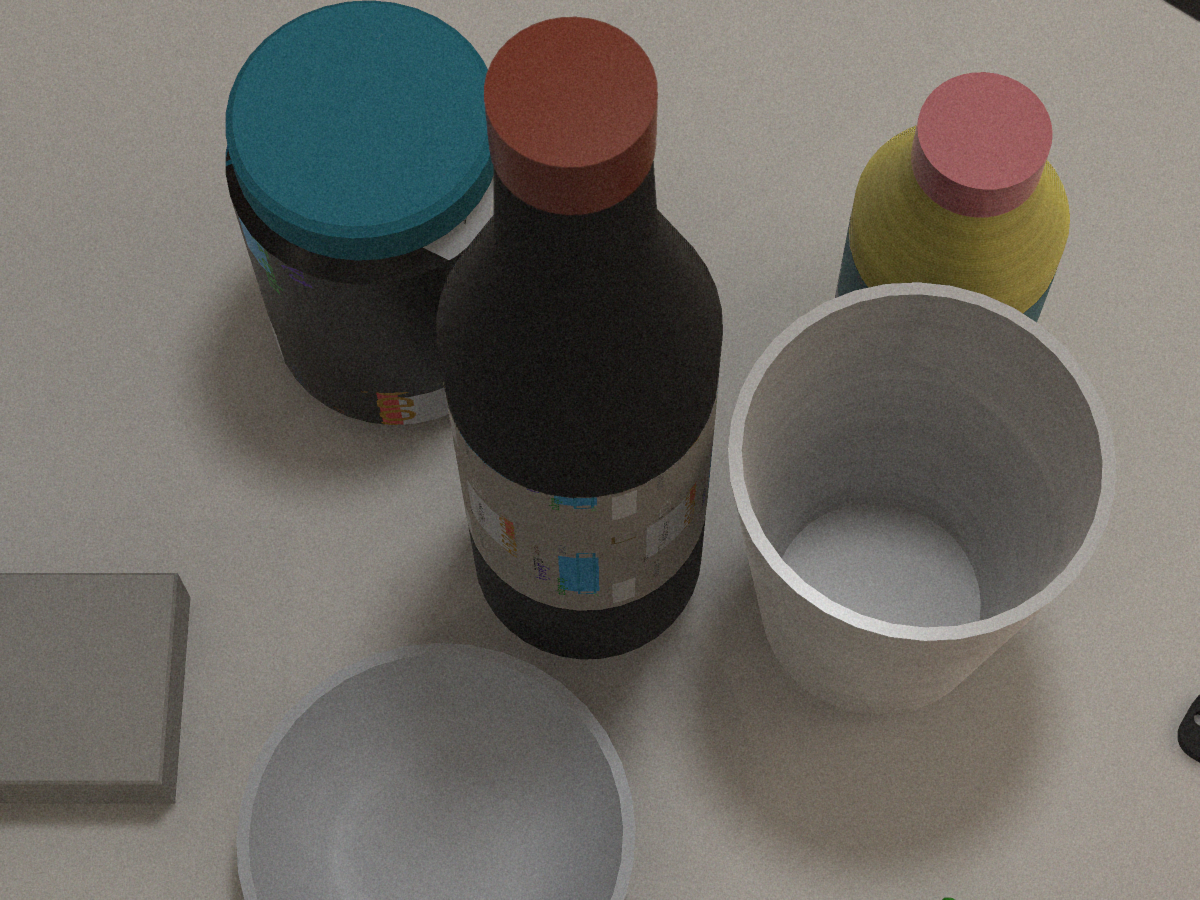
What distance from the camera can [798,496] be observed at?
1.952 ft

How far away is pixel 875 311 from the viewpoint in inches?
21.06

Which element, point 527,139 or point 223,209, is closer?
point 527,139

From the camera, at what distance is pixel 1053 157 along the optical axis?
2.165 ft

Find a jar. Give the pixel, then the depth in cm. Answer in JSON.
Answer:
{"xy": [360, 196], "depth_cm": 53.3}

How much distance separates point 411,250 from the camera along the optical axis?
0.541 metres

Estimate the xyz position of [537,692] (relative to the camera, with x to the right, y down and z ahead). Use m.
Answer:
(-0.016, 0.060, 0.582)

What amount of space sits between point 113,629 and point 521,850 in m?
0.116

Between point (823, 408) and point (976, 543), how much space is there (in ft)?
0.217

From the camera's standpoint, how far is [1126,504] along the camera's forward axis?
0.620 metres

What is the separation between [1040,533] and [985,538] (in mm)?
39

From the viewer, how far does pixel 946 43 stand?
675mm

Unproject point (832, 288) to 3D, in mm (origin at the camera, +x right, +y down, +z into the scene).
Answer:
(64, -45, 645)

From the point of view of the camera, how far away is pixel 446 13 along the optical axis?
0.680 meters

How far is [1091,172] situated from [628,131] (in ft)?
0.958

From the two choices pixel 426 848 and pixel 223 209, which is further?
pixel 223 209

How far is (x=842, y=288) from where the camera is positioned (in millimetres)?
586
